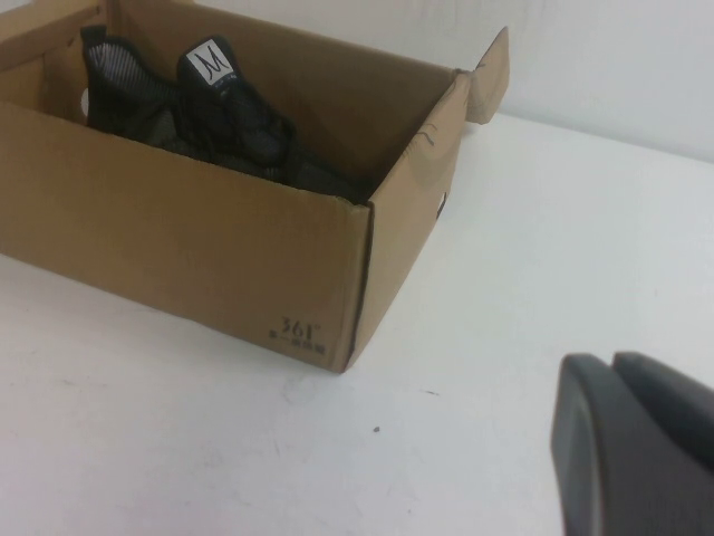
Let me know the depth of point (591, 80). Answer in metres.

~0.699 meters

Between point (598, 78) and point (587, 57), what's the distance? Answer in metres.

~0.025 meters

How far back from the lens is point (70, 472)? Answer in metres.

~0.333 meters

Between point (464, 207) and point (587, 57), what's closest to the camera?

point (464, 207)

Judging from the image, how far is point (591, 80) from point (70, 472)? Answer in metres.

~0.611 meters

the depth at point (63, 394)? Answer in metres.

~0.370 meters

I'm checking: point (598, 78) further than 0.41 meters from the camera? True or false?

true

What's the z-distance of point (389, 486) from the camera? Answer in metres.

~0.349 meters

